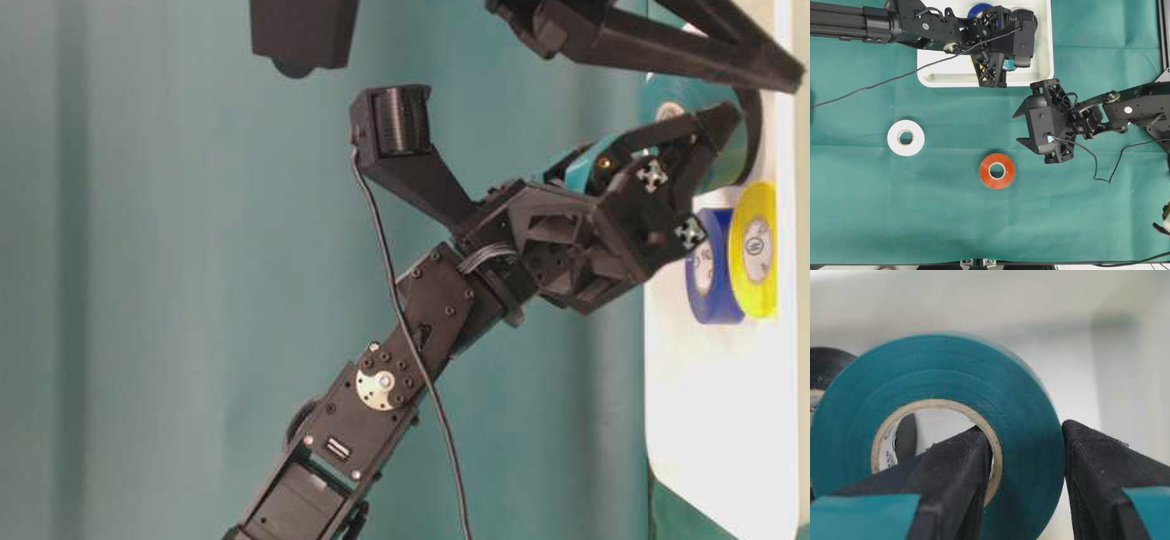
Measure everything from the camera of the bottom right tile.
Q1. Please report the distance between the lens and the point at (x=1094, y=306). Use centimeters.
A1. It's 20 centimeters away.

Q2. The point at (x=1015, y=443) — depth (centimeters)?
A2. The camera is 14 centimeters from the point at (x=1015, y=443).

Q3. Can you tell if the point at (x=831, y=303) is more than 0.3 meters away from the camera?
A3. no

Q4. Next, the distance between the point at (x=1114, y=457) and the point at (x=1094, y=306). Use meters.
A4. Straight line: 0.09 meters.

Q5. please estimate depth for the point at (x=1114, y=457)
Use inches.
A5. 5 inches from the camera.

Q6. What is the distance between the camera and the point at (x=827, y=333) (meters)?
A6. The point at (x=827, y=333) sits about 0.22 meters away.

